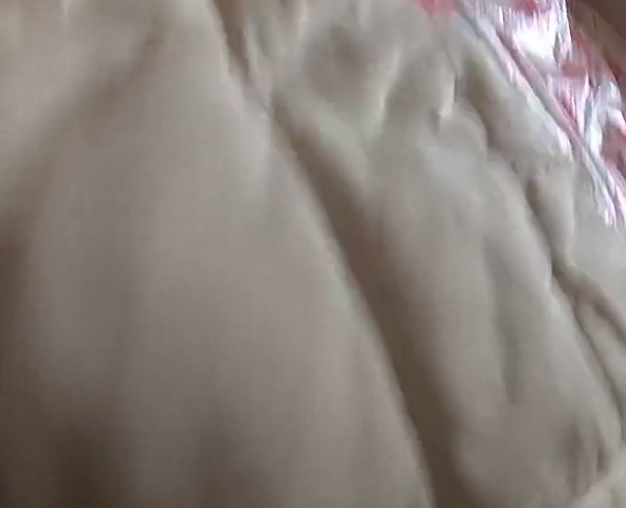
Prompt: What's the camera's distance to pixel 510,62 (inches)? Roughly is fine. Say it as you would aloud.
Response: twenty-two inches

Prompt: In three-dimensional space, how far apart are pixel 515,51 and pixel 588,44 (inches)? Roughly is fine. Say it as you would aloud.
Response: thirteen inches

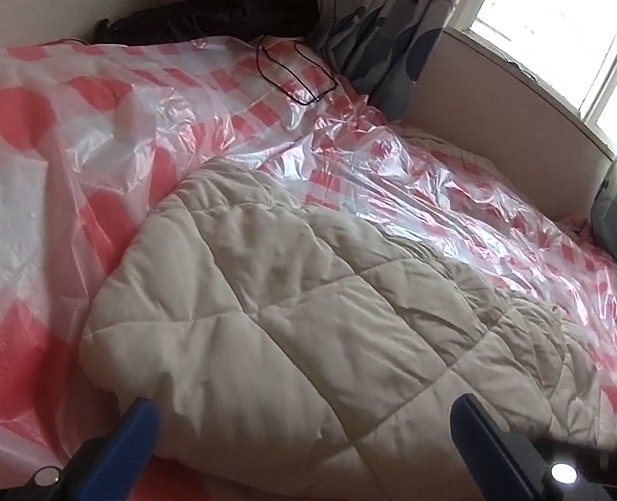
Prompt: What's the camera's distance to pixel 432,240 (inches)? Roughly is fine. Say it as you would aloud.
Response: twenty-four inches

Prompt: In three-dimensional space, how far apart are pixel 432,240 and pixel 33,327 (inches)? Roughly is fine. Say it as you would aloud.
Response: twenty-four inches

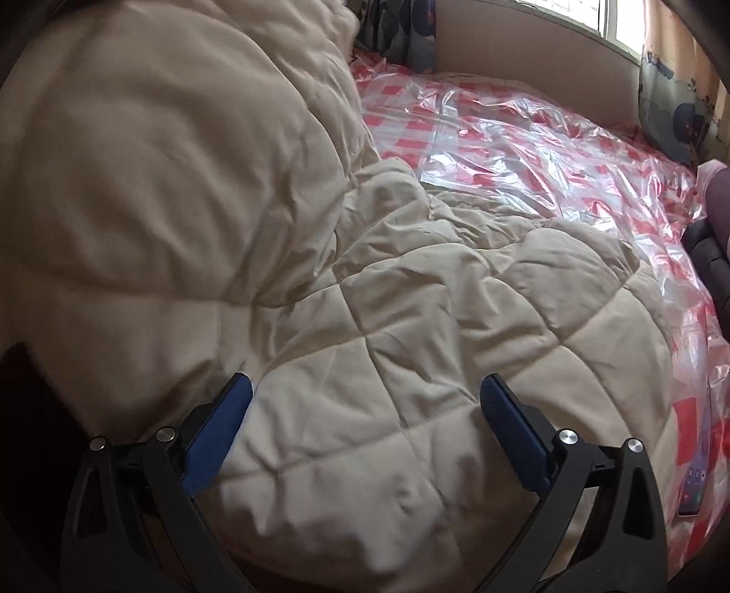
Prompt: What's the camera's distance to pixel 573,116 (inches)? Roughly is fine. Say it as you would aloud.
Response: twenty-two inches

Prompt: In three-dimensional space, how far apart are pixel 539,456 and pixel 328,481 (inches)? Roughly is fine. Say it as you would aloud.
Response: three inches

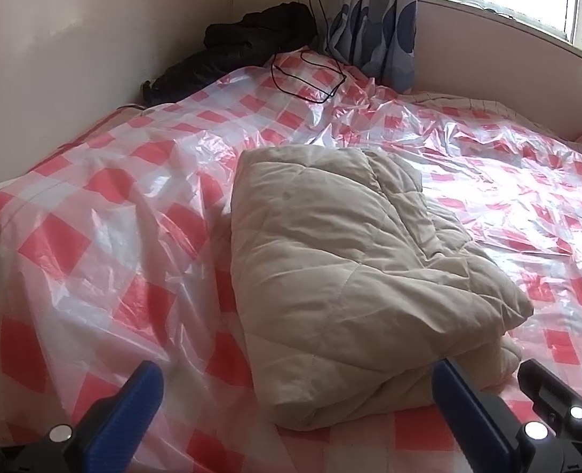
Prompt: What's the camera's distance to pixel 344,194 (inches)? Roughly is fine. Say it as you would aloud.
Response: twelve inches

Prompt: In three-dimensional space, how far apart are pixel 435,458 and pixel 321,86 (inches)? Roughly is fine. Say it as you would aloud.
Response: thirty-seven inches

